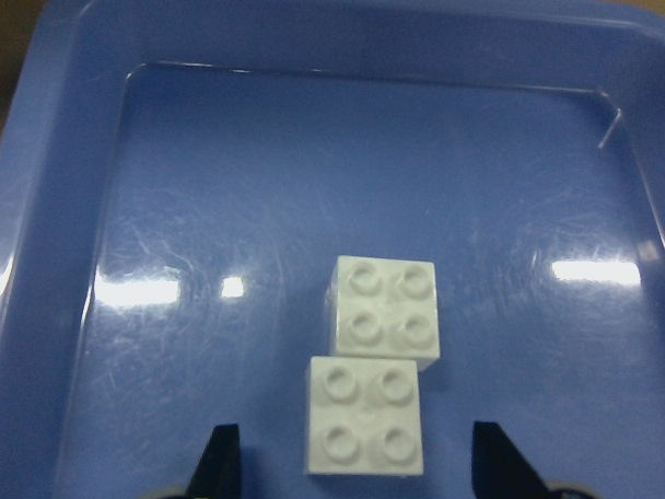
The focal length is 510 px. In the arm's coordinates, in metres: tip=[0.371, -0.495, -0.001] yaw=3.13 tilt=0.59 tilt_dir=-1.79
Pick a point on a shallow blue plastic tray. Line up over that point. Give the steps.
Shallow blue plastic tray: at (63, 253)
Going straight down, the gripper lands at: (354, 445)
Gap right in the picture ≈ -0.094 m
Gap up in the picture ≈ 0.058 m
Picture right, in the arm's axes = (cos(yaw), sin(yaw)) = (cos(3.13), sin(3.13)) = (-1.000, 0.012)
Picture up, in the arm's axes = (-sin(yaw), cos(yaw)) = (-0.012, -1.000)
Move = gap right · picture right + gap up · picture up = -0.094 · (-1.000, 0.012) + 0.058 · (-0.012, -1.000) = (0.093, -0.059) m
Target = tip + move = (0.371, -0.495) + (0.093, -0.059) = (0.464, -0.554) m
Distance to move = √(0.093² + (-0.059)²) = 0.110 m
Already lined up (within 0.02 m)? 0.110 ≥ 0.02, so no
